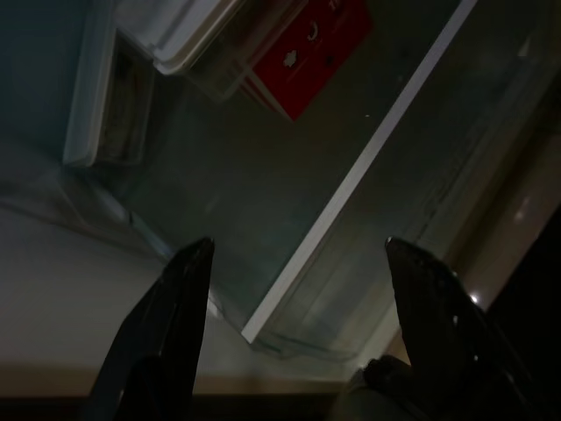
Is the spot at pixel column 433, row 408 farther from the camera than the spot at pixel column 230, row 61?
nope
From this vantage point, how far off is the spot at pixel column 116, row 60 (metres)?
around 0.336 m
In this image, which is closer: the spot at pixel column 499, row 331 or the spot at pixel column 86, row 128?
the spot at pixel column 499, row 331
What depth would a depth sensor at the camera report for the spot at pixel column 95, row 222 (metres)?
around 0.312 m
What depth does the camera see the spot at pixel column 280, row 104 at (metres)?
around 0.295 m
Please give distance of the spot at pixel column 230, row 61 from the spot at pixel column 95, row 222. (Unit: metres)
around 0.184 m
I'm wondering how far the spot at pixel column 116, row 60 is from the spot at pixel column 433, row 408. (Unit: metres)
around 0.371 m
